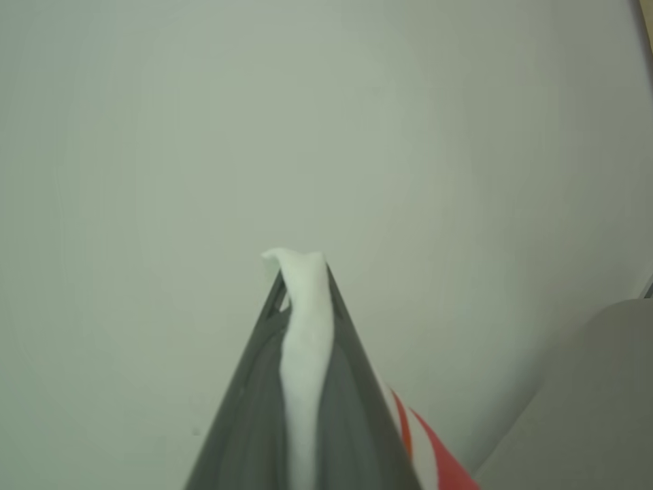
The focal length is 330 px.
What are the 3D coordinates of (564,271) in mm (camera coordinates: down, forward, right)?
(59, 745, 515)

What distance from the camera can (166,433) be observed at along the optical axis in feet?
1.142

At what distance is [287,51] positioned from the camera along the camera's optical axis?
43.9 centimetres

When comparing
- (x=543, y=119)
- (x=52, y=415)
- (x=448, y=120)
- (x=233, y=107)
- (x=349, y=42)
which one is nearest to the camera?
(x=52, y=415)

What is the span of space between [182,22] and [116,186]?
0.207 metres

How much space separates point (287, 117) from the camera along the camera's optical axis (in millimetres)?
444

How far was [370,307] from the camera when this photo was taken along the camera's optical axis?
0.498 m

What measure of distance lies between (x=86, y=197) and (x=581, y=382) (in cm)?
72.0

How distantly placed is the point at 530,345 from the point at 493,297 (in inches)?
6.01

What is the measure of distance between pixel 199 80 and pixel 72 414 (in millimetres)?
395

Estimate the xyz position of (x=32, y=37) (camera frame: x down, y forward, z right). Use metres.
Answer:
(-0.210, 0.300, -0.294)

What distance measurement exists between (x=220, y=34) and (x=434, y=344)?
54.6cm

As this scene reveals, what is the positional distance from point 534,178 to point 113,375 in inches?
31.70

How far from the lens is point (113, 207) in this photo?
1.101 ft

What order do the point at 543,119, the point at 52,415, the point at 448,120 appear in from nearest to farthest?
1. the point at 52,415
2. the point at 448,120
3. the point at 543,119

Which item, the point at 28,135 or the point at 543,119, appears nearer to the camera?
the point at 28,135

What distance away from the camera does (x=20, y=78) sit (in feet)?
0.965

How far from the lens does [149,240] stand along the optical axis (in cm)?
35.3

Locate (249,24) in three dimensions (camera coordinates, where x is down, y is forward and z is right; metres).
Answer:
(-0.278, 0.412, -0.096)

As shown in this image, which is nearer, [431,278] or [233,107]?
[233,107]

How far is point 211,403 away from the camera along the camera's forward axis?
37.5cm

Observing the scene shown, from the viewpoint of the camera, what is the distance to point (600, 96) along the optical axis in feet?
2.700

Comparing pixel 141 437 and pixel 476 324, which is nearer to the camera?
pixel 141 437
